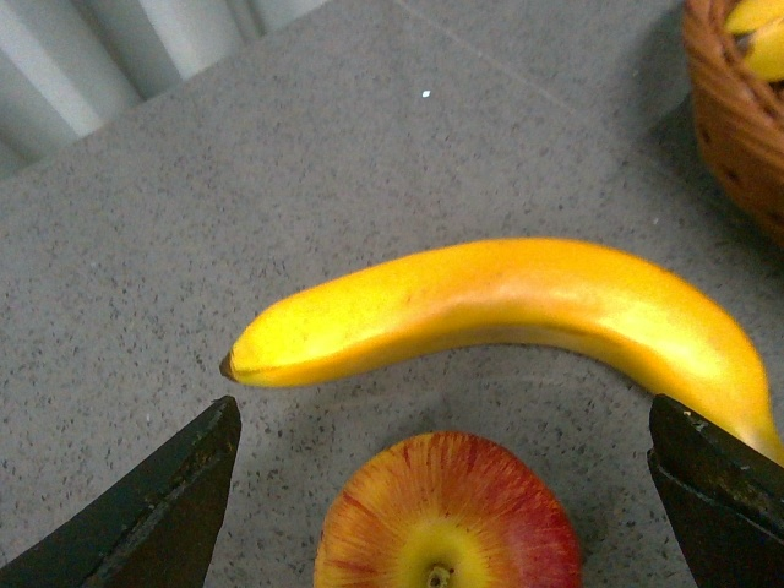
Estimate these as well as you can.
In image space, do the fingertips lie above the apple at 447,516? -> Yes.
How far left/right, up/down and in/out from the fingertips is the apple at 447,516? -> Relative to the jaws and in their own frame, the apple at 447,516 is 4 mm to the right, 28 mm down and 6 mm back.
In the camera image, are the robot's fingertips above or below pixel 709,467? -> In the camera image, the robot's fingertips are above pixel 709,467.
